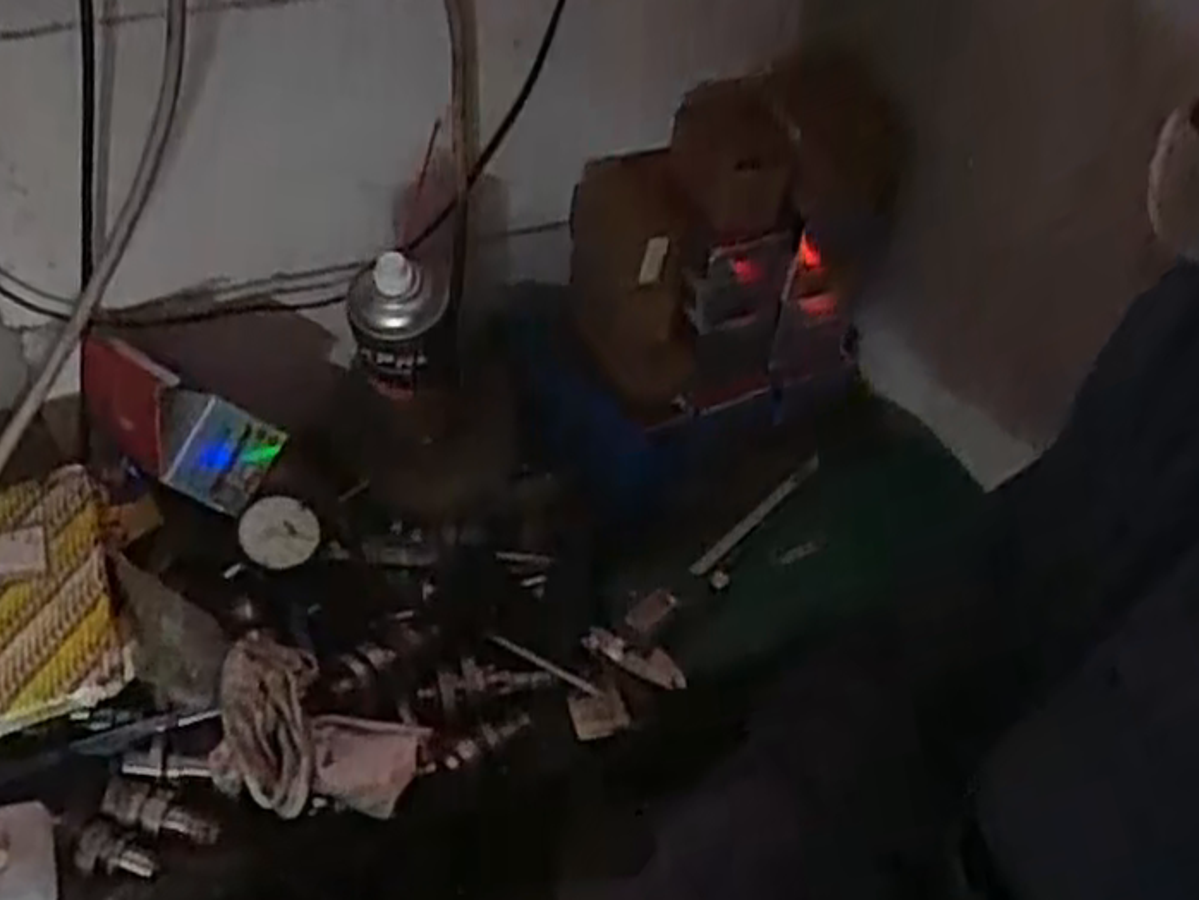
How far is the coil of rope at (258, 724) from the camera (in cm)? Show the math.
Endpoints: (279, 642), (260, 807)
Real span ≈ 9.5 cm
Span in pixels = √((279 - 260)² + (807 - 642)²) = 166 px
Focal length ≈ 1230 px
Distance = focal length · real span / span in pixels = 1230 · 9.5 / 166 = 70.4 cm
